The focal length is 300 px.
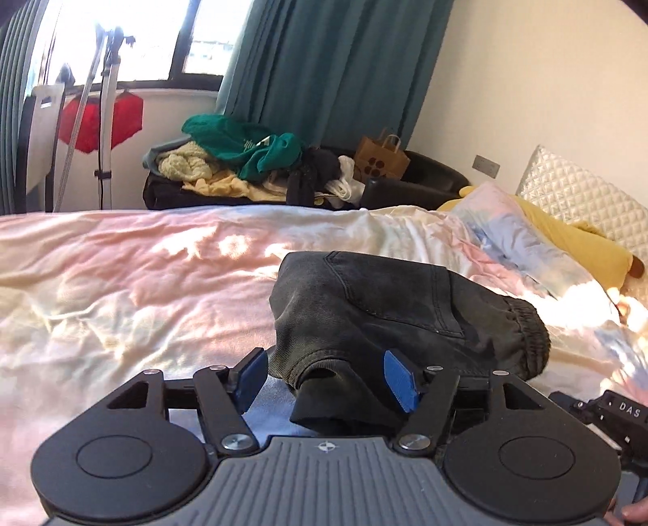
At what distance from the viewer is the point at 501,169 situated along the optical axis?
1357mm

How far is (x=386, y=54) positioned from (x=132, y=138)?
1571 millimetres

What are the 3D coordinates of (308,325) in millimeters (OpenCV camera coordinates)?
(-16, 35, 246)

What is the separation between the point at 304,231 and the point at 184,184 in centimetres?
87.3

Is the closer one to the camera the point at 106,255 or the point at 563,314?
the point at 106,255

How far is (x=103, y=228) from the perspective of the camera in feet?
1.328

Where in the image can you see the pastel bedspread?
[134, 283]

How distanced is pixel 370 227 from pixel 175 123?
132.2 cm

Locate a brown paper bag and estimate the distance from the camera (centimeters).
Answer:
(381, 158), 161.5 centimeters

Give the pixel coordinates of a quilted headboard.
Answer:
(587, 198)

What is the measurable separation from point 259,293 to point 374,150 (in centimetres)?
145.4

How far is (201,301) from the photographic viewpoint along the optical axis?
14.70 inches

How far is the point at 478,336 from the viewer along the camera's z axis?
1.054ft

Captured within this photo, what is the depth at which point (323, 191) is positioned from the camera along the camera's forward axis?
1.309 metres

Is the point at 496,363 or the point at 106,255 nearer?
the point at 496,363

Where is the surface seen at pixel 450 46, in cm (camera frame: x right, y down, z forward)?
(83.1, -160.1, 144.8)

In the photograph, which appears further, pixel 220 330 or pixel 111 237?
pixel 111 237

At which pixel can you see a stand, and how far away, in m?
(105, 117), 0.698 m

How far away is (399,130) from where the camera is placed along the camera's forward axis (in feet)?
6.164

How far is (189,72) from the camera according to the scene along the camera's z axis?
124.8 centimetres

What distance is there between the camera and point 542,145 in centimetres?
110.3
